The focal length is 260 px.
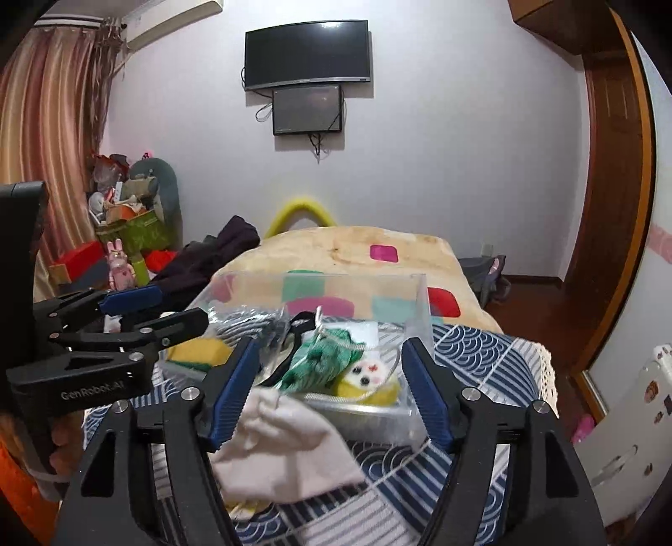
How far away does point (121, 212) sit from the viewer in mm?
1125

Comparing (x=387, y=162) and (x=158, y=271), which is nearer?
(x=158, y=271)

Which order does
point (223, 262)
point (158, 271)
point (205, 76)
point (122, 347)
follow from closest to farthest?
point (122, 347), point (223, 262), point (158, 271), point (205, 76)

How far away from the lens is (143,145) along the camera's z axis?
1.351 metres

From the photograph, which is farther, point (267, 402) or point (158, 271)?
point (158, 271)

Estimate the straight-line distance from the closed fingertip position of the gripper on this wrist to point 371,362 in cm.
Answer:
6.6

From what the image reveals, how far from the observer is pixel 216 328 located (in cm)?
22.0

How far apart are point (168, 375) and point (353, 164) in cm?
143.4

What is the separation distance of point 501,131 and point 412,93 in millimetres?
611

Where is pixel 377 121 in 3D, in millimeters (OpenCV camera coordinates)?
(277, -882, 1247)

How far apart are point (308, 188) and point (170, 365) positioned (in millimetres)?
1428

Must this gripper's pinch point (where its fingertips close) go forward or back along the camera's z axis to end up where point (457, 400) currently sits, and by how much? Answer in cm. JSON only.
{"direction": "back", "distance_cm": 5.9}

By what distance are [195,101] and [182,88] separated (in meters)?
0.167

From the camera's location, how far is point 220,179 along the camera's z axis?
1483mm

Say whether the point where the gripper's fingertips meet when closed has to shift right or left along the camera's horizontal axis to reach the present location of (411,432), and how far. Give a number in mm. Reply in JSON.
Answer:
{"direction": "right", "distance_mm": 59}

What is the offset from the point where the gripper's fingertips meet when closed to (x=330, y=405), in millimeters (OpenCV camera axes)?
(1, 46, 26)

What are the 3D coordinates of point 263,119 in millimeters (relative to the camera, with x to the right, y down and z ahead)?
(-377, -937, 1286)

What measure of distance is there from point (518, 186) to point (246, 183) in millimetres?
1778

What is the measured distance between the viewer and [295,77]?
3.602 ft

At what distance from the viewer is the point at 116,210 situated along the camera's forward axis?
1.119 m

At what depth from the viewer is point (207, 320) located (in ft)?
0.501

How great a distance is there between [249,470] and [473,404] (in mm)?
144

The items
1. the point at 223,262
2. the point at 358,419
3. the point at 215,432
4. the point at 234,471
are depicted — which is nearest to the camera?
the point at 215,432

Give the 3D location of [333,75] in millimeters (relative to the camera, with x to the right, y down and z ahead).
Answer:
(27, -1095, 1082)

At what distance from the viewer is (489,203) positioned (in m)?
1.388

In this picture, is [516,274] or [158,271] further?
[516,274]

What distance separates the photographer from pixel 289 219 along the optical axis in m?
1.565
